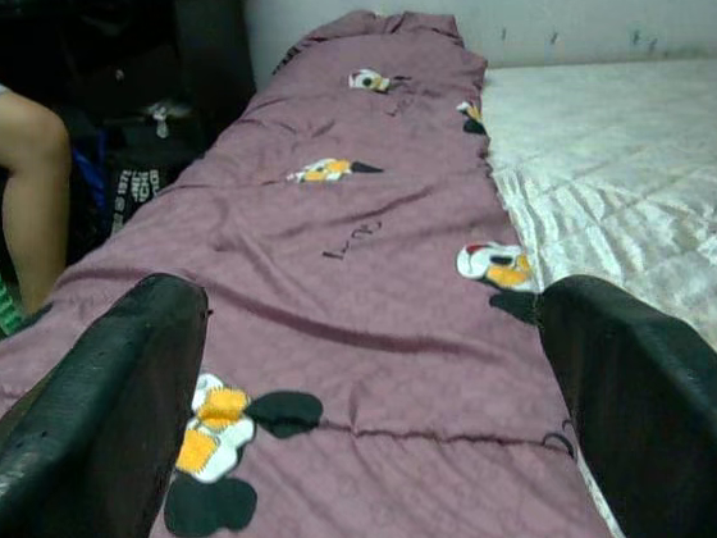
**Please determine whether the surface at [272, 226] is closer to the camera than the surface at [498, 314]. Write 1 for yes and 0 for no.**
0

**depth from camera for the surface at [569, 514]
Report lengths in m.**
0.284

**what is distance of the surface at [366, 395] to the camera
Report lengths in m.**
0.362

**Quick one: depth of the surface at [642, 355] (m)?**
0.071

